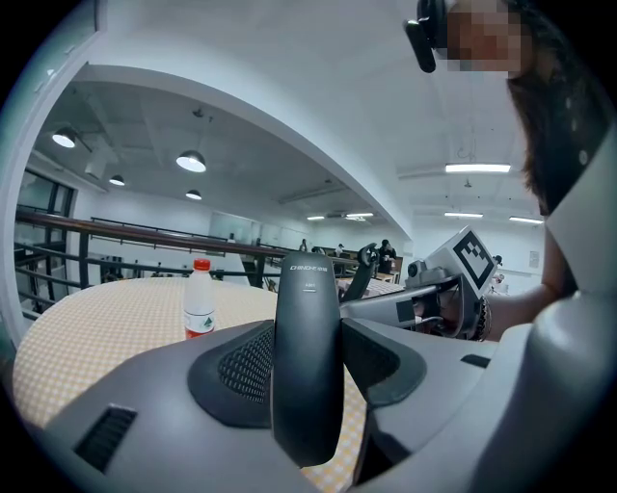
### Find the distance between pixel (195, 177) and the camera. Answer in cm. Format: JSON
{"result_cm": 389}

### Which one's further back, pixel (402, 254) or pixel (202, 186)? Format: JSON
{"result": "pixel (402, 254)"}

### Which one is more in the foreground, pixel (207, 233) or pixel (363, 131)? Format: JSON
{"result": "pixel (363, 131)"}

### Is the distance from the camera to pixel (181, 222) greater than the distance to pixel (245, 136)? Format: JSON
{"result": true}

